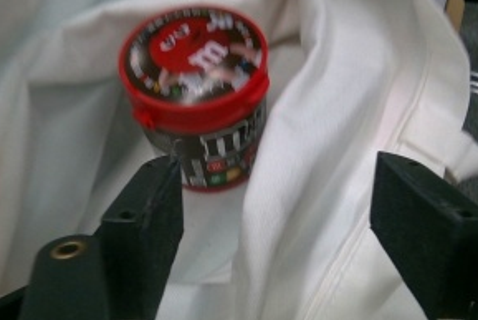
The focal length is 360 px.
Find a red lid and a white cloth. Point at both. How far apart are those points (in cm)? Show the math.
Red lid: at (194, 55), depth ≈ 14.8 cm
White cloth: at (286, 287), depth ≈ 15.3 cm
Gap across the image ≈ 10.5 cm
Depth gap = 15.3 - 14.8 = 0.5 cm
Total distance = √(gap across the image² + depth gap²) = √(10.5² + 0.5²) = 10.5 cm
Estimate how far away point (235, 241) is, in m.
0.186
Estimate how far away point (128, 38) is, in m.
0.159
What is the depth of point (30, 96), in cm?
14.9
